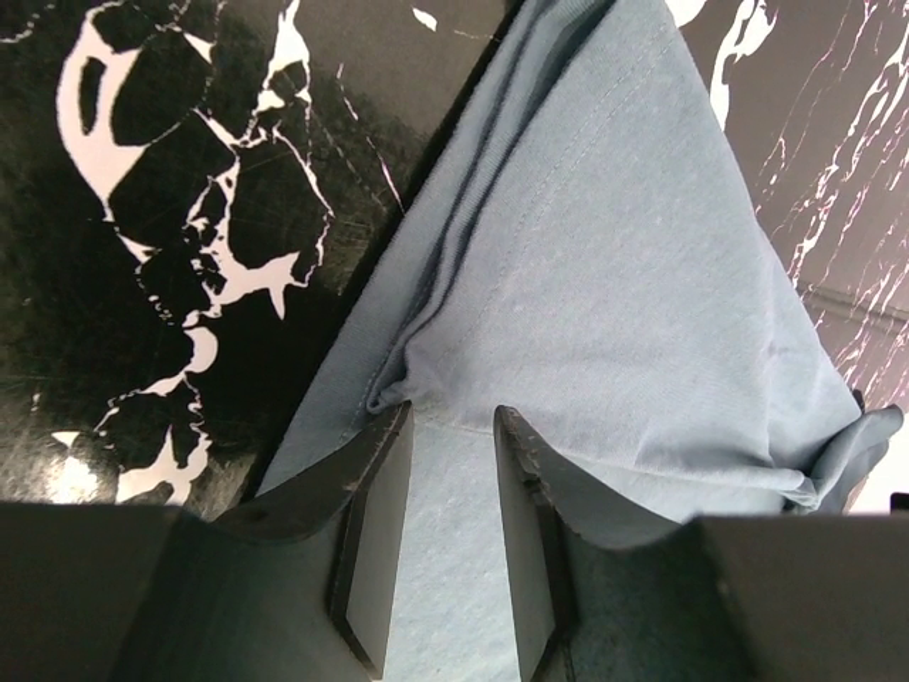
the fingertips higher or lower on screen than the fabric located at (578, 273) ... lower
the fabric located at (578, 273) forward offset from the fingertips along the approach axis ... 4.8cm
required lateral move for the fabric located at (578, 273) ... right
